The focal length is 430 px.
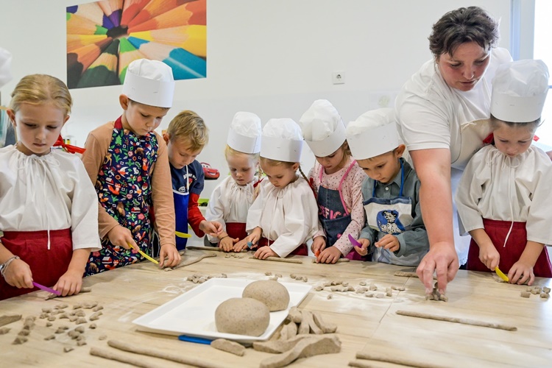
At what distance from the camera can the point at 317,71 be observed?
10.2 feet

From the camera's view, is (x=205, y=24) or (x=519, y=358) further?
(x=205, y=24)

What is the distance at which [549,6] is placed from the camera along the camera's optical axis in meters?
2.70

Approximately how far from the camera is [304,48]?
10.3 ft

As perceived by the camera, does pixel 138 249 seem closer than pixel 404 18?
Yes

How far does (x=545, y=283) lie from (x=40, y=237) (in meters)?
1.50

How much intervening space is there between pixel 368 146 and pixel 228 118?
1.97 m

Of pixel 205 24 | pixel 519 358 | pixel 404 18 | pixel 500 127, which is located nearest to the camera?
pixel 519 358

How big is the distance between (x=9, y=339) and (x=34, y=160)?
1.95ft

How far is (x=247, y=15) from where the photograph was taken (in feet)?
10.8

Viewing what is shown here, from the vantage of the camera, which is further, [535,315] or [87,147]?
[87,147]

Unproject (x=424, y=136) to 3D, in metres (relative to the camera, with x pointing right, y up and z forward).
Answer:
(0.50, 0.16, 1.45)

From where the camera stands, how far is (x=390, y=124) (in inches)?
63.2

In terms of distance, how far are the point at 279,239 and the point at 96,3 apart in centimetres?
320

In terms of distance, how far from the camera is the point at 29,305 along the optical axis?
1.08 m

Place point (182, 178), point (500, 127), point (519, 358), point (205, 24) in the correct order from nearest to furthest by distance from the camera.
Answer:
point (519, 358) → point (500, 127) → point (182, 178) → point (205, 24)

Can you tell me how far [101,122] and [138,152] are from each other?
2487mm

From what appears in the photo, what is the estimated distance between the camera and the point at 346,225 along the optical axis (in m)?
1.84

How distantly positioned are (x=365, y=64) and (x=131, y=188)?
1.96 m

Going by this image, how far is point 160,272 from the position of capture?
4.73 feet

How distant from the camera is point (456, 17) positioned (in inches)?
53.8

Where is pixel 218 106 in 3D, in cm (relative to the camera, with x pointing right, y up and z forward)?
(-45, 61, 342)

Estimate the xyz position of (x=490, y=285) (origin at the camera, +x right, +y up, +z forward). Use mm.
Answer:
(637, -301, 1291)
